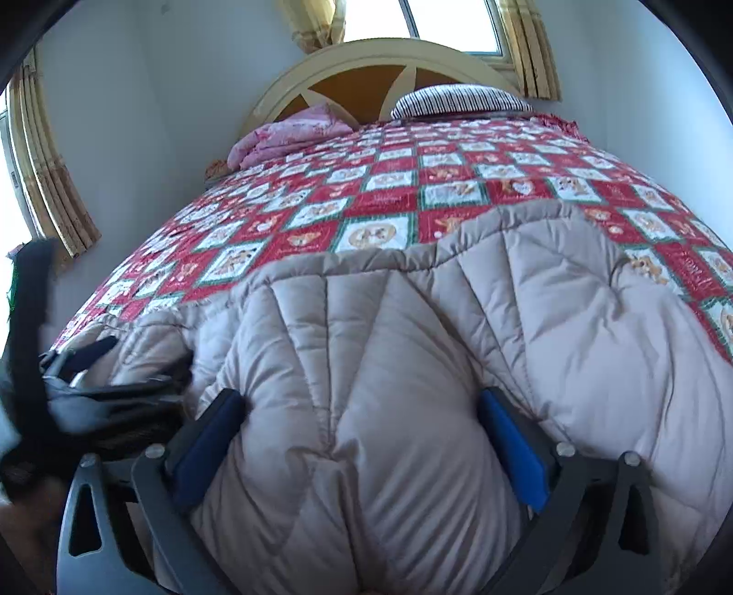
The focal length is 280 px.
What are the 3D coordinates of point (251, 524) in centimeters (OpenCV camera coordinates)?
(-3.3, 6.6, 6.3)

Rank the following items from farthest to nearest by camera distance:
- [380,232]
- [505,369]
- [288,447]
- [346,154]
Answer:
[346,154] > [380,232] > [505,369] > [288,447]

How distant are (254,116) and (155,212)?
0.930m

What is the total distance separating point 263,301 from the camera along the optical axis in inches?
5.39

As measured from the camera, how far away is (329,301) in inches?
5.17

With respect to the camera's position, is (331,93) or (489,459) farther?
(331,93)

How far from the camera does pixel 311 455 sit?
0.266ft

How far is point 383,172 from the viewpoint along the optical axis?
0.473 metres

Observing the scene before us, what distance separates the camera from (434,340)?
0.115 meters

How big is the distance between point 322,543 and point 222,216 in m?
0.631

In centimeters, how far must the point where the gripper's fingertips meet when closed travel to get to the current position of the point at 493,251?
9.9

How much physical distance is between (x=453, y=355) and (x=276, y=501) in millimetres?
88

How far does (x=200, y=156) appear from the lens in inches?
63.64

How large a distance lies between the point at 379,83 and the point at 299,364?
5.490ft

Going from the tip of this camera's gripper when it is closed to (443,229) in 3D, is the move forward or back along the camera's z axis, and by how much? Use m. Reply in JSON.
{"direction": "forward", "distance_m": 0.147}

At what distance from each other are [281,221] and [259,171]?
27.44 inches

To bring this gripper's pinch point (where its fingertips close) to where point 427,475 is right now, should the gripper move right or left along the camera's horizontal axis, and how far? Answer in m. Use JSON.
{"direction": "right", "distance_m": 0.020}

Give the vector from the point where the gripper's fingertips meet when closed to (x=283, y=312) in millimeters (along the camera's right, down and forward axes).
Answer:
(-37, -36, 1)

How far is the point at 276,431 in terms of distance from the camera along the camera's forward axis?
0.089 m

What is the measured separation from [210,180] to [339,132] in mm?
962

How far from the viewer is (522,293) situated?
0.395 feet

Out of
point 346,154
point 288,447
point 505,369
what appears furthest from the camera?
point 346,154

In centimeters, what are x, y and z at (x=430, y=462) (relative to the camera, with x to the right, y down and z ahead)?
(2.2, 4.6, 7.5)

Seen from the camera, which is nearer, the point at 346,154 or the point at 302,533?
the point at 302,533

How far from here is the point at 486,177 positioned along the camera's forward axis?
1.204ft

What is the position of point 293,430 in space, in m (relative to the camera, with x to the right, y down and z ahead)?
(-0.022, 0.040, 0.088)

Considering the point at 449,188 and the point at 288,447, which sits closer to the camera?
the point at 288,447
